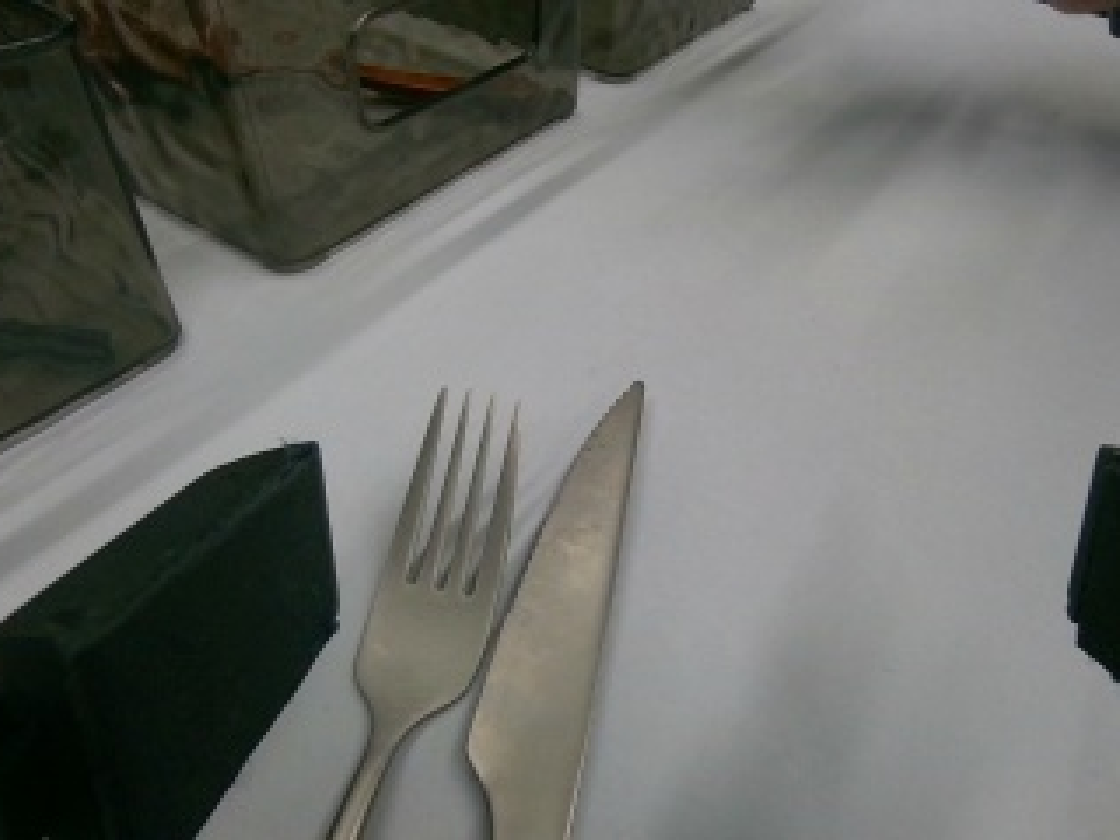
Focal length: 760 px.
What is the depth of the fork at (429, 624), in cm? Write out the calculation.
Physical span ≈ 2.4 cm
Opposite edges: (371, 607), (485, 641)
Span in the image = sqrt((485 - 371)^2 + (641 - 607)^2) = 119 px
Distance = focal length * physical span / span in the image = 760 * 2.4 / 119 = 15.3 cm
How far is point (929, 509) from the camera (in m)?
0.185
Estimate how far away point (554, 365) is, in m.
0.205
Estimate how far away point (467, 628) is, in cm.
14.9
